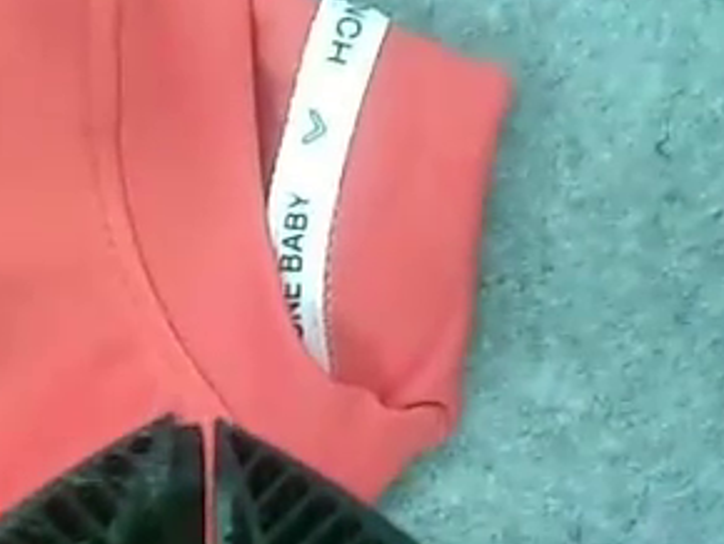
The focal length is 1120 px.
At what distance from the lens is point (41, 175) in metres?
0.18

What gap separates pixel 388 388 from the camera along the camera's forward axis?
189 mm

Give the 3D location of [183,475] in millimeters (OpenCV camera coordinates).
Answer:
(-20, 23, 123)

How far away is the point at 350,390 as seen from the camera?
187 millimetres

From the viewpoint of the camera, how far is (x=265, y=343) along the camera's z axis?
0.18 metres

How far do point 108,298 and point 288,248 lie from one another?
0.099ft

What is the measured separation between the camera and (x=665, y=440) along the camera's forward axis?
0.663 feet

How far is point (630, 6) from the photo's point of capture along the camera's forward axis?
0.18 metres

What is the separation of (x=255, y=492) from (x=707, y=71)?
110mm

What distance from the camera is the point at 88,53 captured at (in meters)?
0.17

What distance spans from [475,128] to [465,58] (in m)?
0.01

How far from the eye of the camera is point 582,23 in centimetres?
18.3

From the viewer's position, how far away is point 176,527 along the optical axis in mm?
123

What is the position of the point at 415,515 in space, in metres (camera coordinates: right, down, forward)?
(0.010, 0.044, 0.201)

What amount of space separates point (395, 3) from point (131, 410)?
0.08 metres

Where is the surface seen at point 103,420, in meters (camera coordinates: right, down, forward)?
(-0.043, 0.025, 0.184)
